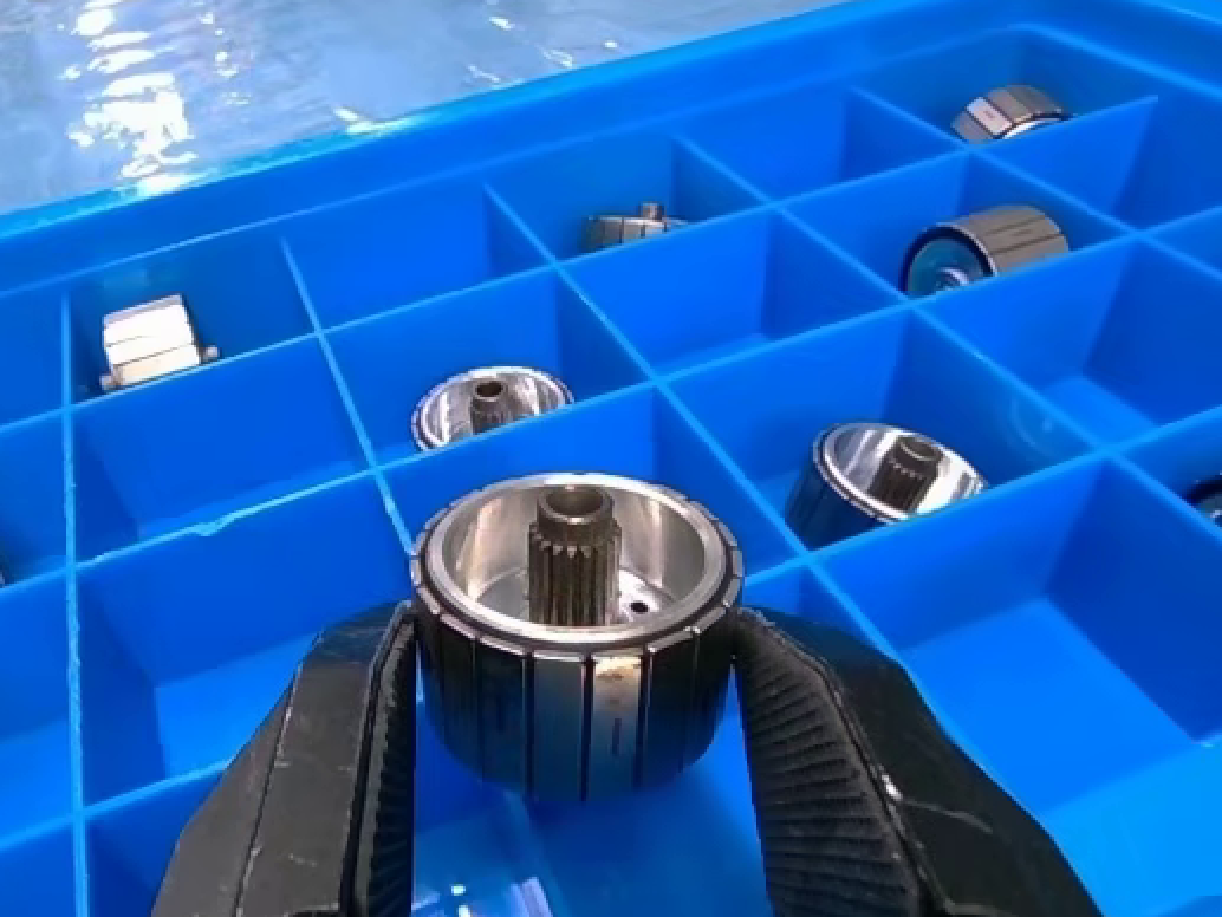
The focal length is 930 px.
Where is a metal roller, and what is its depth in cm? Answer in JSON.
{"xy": [573, 608], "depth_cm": 9.7}
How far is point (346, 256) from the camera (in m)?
0.21
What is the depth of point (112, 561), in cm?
14.0
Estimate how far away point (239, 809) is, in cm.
6.6
